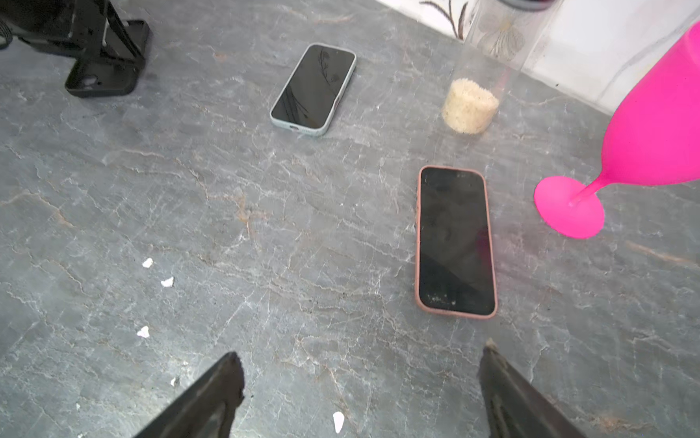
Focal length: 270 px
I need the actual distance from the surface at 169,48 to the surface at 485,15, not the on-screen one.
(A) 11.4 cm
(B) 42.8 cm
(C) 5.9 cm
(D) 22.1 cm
(B) 42.8 cm
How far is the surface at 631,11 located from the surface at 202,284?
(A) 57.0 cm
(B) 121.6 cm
(A) 57.0 cm
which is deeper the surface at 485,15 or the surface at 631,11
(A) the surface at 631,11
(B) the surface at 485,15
(A) the surface at 631,11
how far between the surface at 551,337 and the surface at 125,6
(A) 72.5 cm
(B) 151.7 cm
(A) 72.5 cm
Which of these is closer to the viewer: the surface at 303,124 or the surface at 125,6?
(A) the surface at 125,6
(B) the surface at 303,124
(B) the surface at 303,124
